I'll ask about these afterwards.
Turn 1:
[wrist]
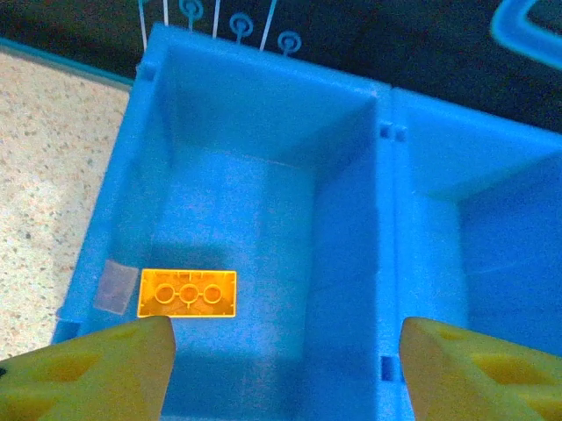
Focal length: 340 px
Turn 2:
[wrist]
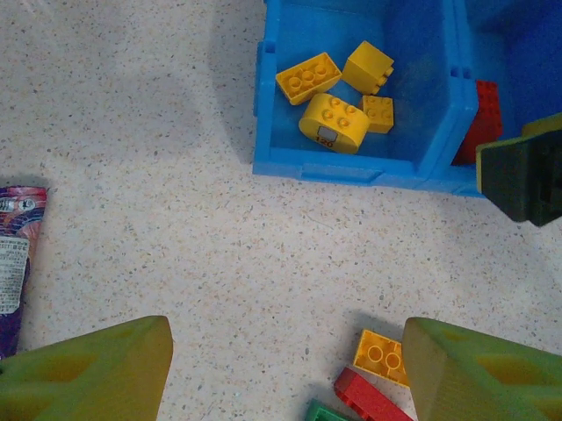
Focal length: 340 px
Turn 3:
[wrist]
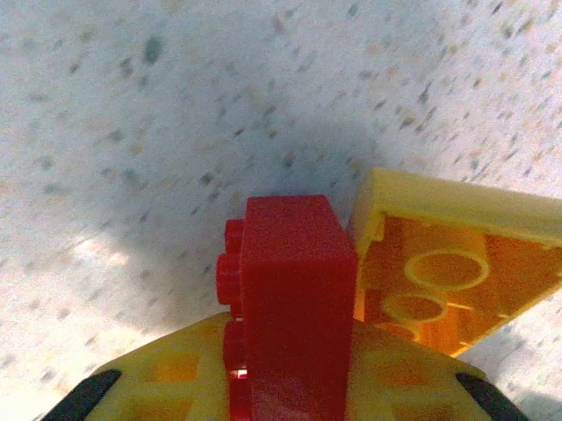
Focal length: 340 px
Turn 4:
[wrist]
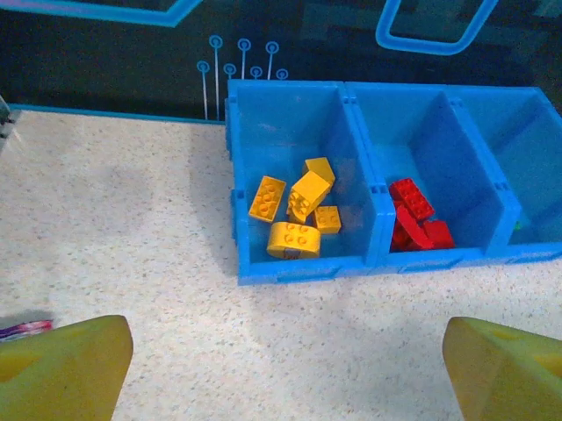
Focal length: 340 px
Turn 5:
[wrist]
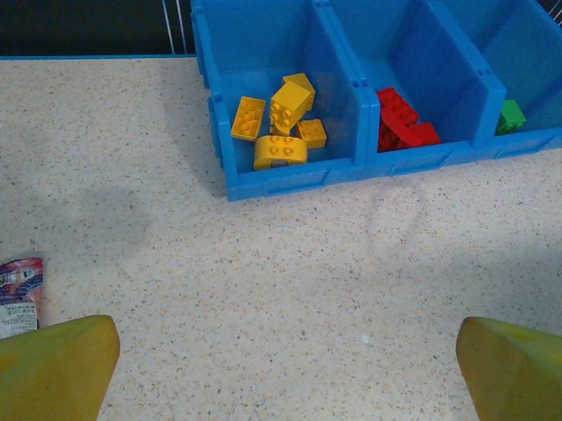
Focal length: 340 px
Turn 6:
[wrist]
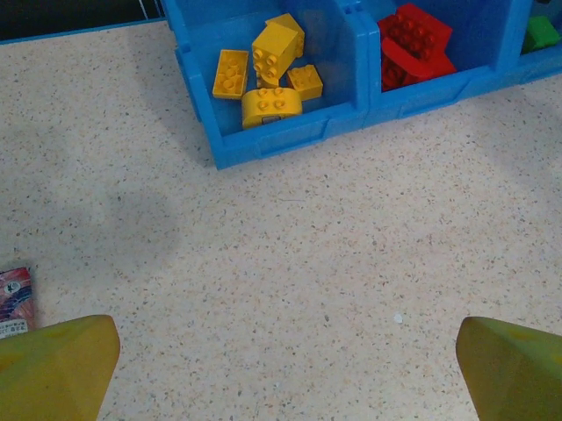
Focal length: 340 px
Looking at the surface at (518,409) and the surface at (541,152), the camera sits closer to the surface at (518,409).
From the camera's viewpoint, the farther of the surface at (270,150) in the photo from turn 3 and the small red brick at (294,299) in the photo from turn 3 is the surface at (270,150) in the photo from turn 3.
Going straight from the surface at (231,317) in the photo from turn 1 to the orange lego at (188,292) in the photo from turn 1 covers 1.3 in.
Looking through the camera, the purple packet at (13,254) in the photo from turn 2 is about 10.6 in away.
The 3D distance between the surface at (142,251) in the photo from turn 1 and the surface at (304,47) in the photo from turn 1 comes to 7.4 in.
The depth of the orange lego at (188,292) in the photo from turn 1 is 9.3 in.
